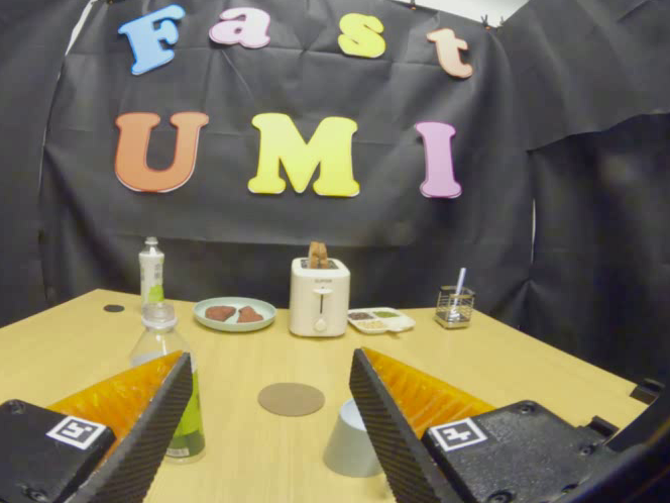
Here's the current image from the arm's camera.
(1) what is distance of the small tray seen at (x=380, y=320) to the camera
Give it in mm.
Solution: About 781 millimetres
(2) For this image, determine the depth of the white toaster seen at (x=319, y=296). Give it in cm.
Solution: About 67.6 centimetres
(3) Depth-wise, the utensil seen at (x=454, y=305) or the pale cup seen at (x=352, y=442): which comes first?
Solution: The pale cup
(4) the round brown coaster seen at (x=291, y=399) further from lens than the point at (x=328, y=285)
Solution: No
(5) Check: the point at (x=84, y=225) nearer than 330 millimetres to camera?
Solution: No
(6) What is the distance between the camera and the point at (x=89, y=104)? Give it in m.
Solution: About 0.756 metres
